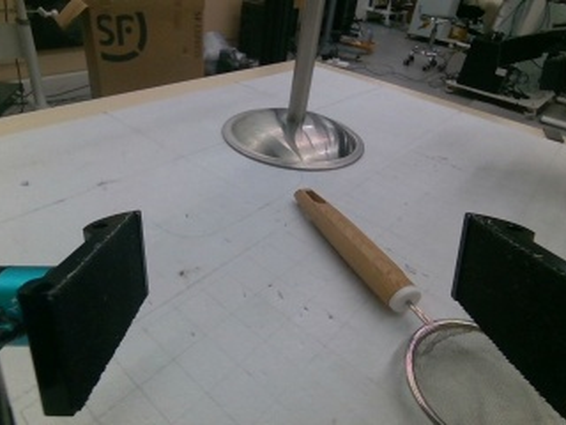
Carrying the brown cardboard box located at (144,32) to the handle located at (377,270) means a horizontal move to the right in the frame.
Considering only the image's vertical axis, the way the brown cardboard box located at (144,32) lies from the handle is up.
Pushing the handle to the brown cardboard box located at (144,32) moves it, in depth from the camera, farther
